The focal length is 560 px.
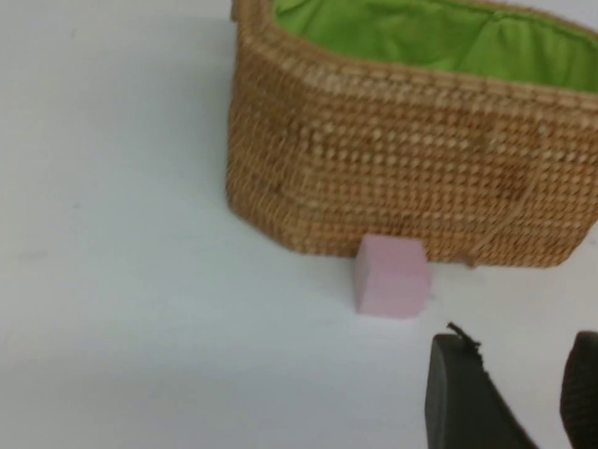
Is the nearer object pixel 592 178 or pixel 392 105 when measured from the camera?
pixel 392 105

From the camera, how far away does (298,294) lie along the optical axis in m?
0.324

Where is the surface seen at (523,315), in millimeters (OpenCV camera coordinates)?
(138, 56, 346)

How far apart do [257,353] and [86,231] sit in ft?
0.431

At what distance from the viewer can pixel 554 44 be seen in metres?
0.428

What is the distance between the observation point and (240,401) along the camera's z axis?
0.848ft

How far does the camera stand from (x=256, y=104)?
318mm

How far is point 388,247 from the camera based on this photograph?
1.052 feet

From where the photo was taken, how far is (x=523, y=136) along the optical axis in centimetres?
30.9

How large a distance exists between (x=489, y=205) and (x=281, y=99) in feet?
0.466

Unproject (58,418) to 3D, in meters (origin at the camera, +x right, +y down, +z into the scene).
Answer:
(-0.101, 0.081, 0.236)

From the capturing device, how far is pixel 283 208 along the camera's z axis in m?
0.337

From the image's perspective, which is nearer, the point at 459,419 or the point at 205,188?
the point at 459,419

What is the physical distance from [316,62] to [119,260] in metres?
0.154

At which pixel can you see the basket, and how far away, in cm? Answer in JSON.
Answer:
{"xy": [428, 168], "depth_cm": 31.8}

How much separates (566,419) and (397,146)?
0.682ft

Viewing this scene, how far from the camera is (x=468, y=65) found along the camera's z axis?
45.2 cm

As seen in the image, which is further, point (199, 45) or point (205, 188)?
point (199, 45)
